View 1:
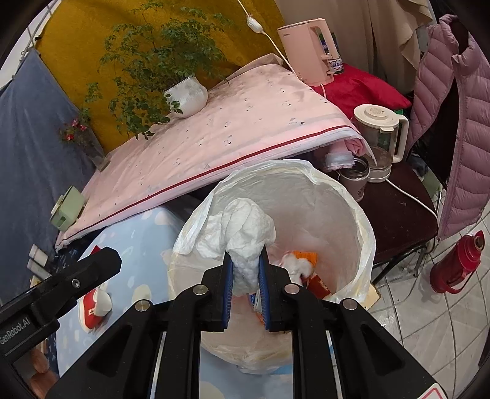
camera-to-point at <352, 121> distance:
44.8cm.
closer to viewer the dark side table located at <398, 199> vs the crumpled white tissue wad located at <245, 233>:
The crumpled white tissue wad.
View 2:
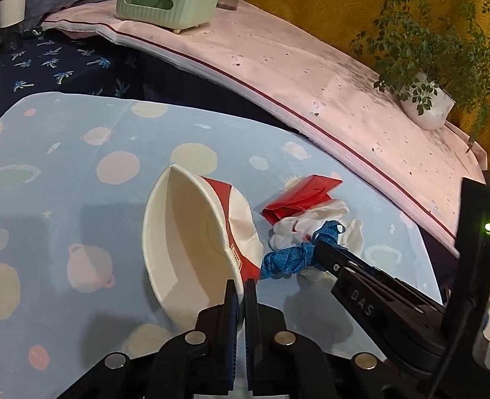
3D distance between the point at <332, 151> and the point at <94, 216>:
32.1cm.
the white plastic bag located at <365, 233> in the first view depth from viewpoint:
15.4cm.
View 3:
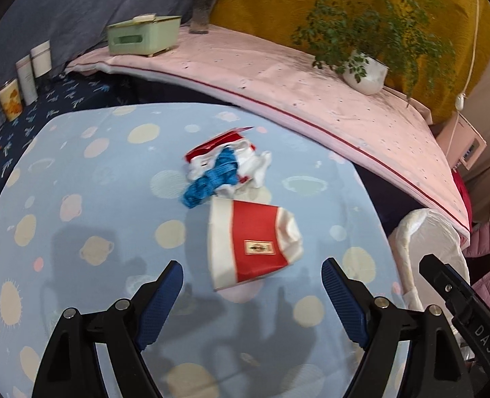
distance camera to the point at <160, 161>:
26.1cm.
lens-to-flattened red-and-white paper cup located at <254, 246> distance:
18.3cm.
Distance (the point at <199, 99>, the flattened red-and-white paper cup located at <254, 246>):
33.7cm.
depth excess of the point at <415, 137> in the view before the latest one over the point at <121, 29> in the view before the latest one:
12.9cm.
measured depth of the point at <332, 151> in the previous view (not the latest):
36.6cm.
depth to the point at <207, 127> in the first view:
46.0cm.
